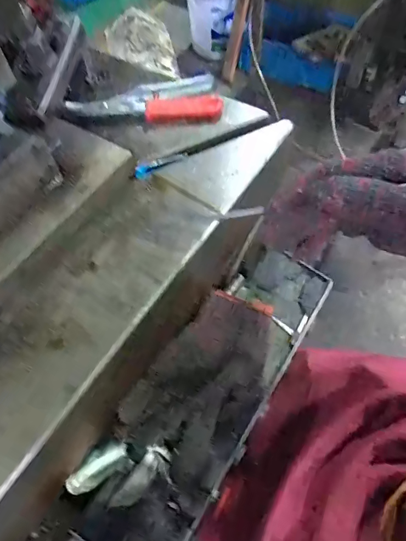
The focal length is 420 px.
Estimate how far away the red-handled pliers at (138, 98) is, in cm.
50.5
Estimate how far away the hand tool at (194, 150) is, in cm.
48.2
